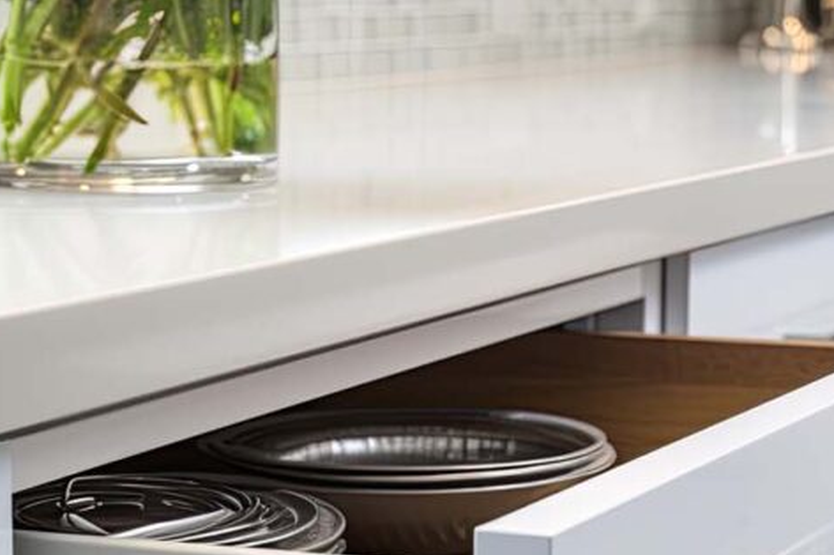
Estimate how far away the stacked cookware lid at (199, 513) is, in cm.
89.7
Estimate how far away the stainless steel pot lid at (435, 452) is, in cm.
112.7
